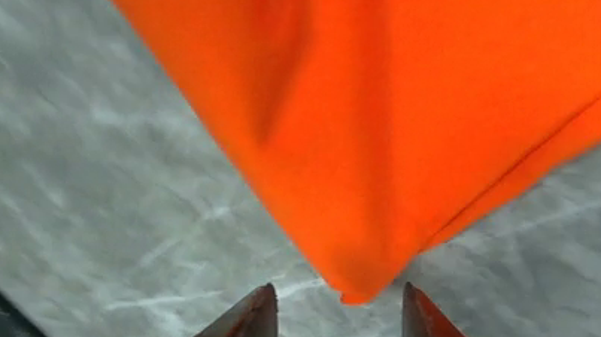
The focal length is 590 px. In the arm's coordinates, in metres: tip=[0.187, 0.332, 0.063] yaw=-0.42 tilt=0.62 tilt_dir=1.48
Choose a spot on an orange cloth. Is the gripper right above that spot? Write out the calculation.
Orange cloth: pixel (394, 43)
Going straight down, the gripper lands at: (367, 256)
Gap right in the image ≈ 0.007 m
Gap up in the image ≈ 0.063 m
Image right, in the arm's axes = (cos(yaw), sin(yaw)) = (cos(-0.42), sin(-0.42)) = (0.913, -0.408)
Image up, in the arm's axes = (-sin(yaw), cos(yaw)) = (0.408, 0.913)
Move = gap right × image right + gap up × image up = 0.007 × (0.913, -0.408) + 0.063 × (0.408, 0.913) = (0.032, 0.055) m
Goal = tip + move = (0.187, 0.332) + (0.032, 0.055) = (0.219, 0.387) m
Distance to move = √(0.032² + 0.055²) = 0.064 m
Lined up (within 0.02 m)? 0.064 ≥ 0.02, so no
